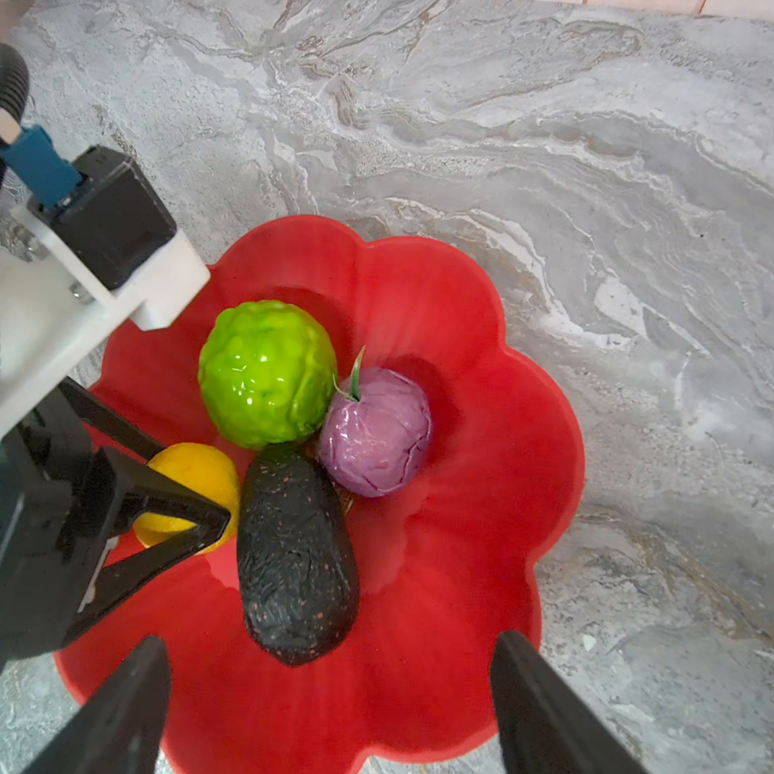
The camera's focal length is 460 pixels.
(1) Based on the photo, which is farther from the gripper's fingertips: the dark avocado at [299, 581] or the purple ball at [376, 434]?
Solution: The purple ball.
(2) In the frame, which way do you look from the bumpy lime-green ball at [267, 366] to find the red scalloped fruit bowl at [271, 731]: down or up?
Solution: Down.
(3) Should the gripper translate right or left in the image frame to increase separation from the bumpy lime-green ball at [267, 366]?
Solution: Right.
